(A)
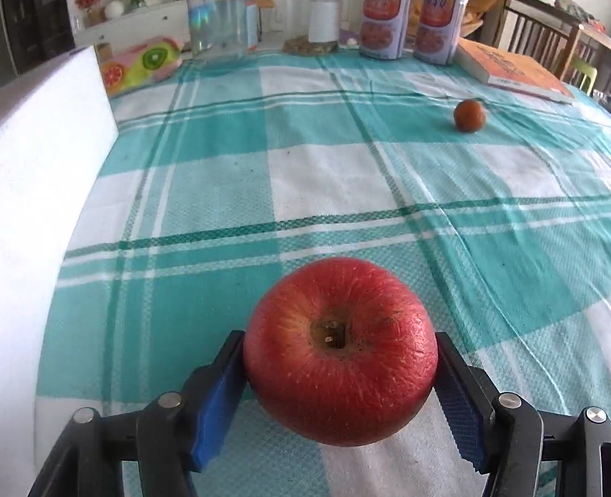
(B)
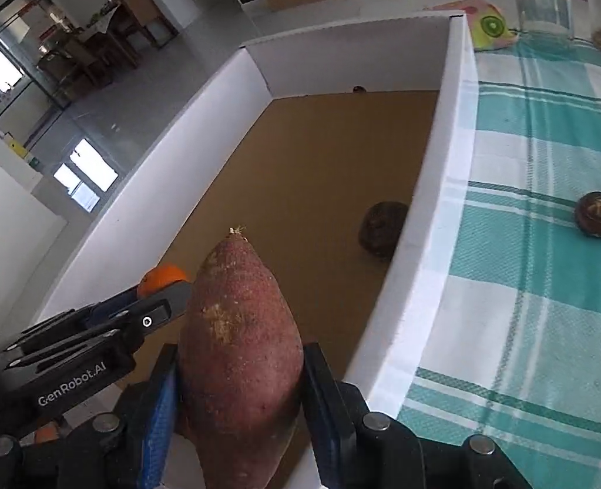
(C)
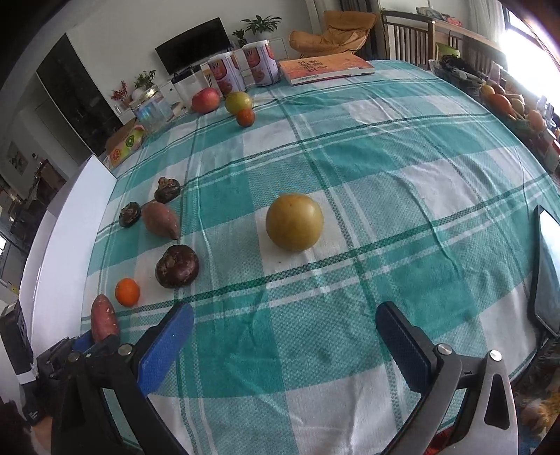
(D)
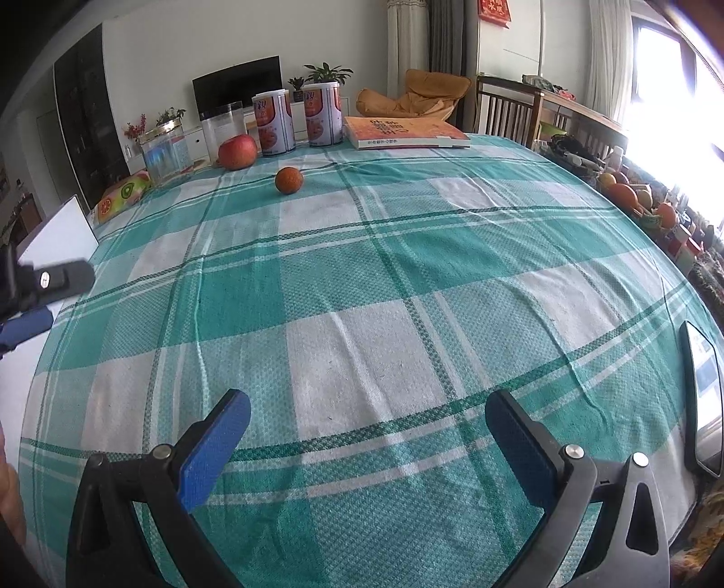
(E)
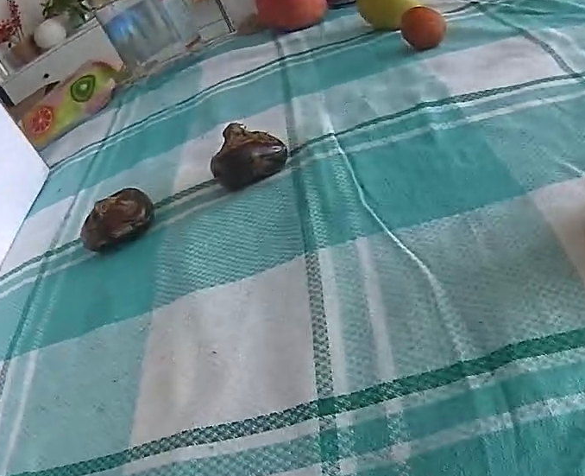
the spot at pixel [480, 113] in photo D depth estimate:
169.4 cm
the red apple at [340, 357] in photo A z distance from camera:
8.7 cm
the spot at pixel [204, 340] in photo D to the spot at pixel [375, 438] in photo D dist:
12.5 cm
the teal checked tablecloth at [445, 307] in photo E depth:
18.1 cm
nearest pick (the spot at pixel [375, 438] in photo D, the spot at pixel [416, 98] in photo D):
the spot at pixel [375, 438] in photo D
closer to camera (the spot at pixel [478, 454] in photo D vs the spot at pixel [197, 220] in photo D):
the spot at pixel [478, 454] in photo D
